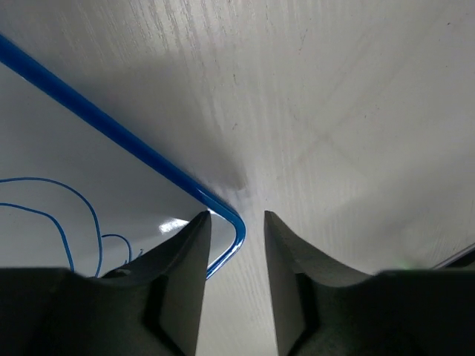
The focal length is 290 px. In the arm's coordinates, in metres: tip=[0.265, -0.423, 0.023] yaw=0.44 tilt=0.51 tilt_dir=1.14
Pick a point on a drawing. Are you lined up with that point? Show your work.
Drawing: pixel (73, 190)
Where the gripper would land: (227, 202)
Offset right in the picture ≈ -0.069 m
Offset up in the picture ≈ 0.026 m
Picture right, in the arm's axes = (cos(yaw), sin(yaw)) = (cos(0.44), sin(0.44)) = (0.905, 0.426)
Picture up, in the arm's axes = (-sin(yaw), cos(yaw)) = (-0.426, 0.905)
Move = offset right × picture right + offset up × picture up = -0.069 × (0.905, 0.426) + 0.026 × (-0.426, 0.905) = (-0.074, -0.006) m
Target = tip + move = (0.265, -0.423) + (-0.074, -0.006) = (0.191, -0.429) m
Length of the move = √((-0.074)² + (-0.006)²) = 0.074 m
Lined up (within 0.02 m)? 0.074 ≥ 0.02, so no
